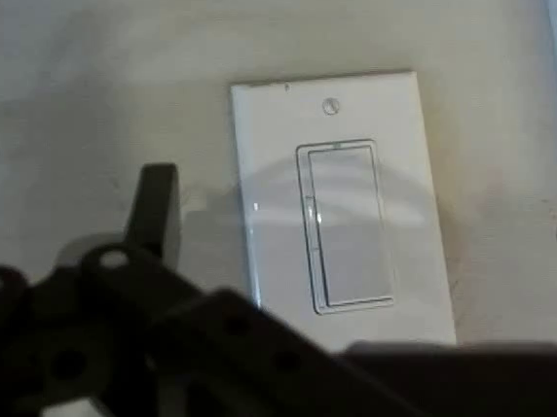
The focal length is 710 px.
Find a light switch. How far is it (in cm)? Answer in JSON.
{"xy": [348, 258], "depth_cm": 28.0}
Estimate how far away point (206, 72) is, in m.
0.295
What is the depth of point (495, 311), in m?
0.291
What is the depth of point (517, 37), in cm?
32.2
